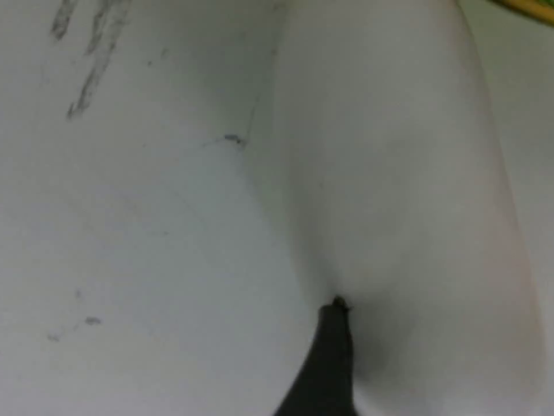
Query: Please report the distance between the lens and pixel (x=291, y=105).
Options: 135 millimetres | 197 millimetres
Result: 135 millimetres
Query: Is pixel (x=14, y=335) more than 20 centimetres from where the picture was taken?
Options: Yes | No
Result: No
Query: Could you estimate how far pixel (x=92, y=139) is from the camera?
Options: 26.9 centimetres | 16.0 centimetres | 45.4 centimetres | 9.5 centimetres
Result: 16.0 centimetres
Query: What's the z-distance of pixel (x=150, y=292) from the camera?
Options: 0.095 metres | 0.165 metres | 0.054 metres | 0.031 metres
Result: 0.165 metres
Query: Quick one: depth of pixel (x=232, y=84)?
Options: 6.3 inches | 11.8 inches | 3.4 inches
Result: 6.3 inches
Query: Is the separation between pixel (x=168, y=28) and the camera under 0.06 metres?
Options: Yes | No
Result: No
